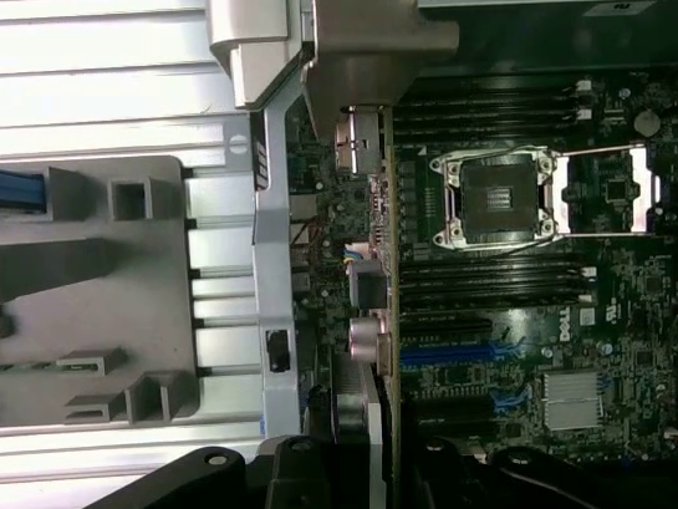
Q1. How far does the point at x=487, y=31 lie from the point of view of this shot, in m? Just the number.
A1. 0.260

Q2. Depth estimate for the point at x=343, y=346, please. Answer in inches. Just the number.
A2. 14.7

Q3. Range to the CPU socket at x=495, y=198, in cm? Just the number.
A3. 36.8

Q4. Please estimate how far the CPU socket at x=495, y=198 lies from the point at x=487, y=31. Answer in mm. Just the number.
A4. 138

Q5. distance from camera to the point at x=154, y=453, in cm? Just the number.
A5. 39.9

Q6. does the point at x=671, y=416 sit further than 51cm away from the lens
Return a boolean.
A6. False

